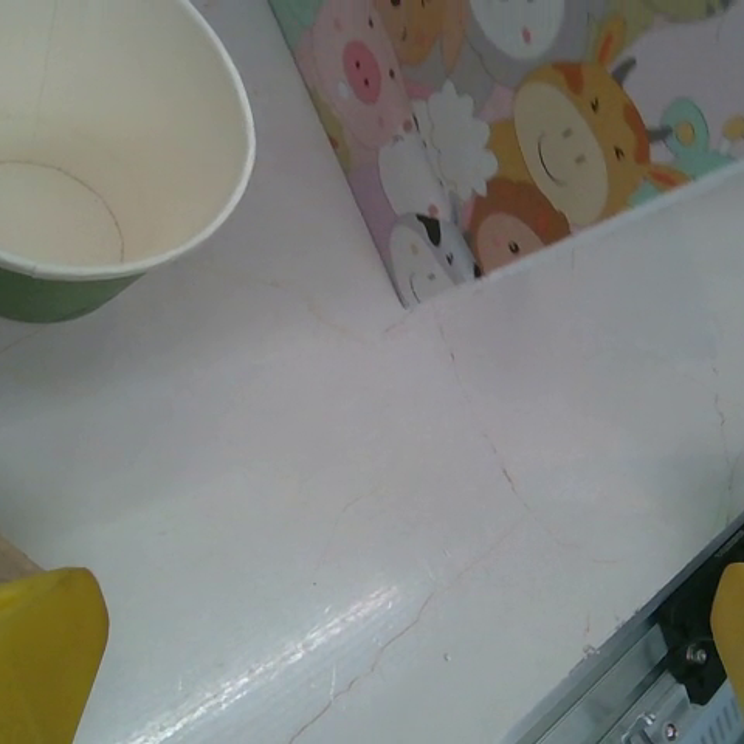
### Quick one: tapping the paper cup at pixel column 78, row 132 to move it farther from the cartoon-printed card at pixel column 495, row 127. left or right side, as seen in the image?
Right

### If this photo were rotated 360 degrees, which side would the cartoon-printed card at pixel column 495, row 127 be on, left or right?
Right

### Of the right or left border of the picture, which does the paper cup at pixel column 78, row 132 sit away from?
Right

